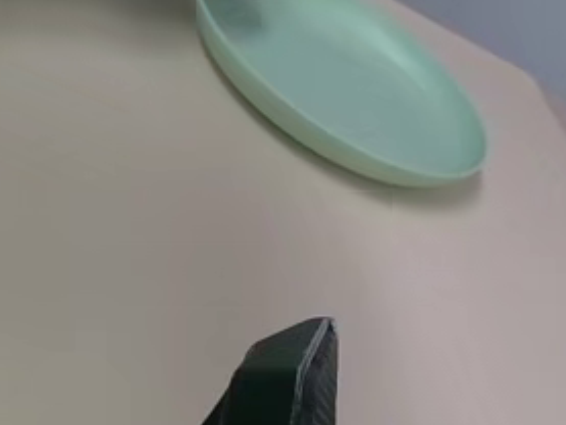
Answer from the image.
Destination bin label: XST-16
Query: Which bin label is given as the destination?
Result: XST-16
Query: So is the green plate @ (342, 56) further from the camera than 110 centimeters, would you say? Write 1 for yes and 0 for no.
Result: 0
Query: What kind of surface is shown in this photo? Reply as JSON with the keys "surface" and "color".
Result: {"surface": "plain flat tabletop", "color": "pale beige"}
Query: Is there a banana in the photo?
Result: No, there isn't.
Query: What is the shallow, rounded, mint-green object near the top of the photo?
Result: It is a plate or shallow dish.
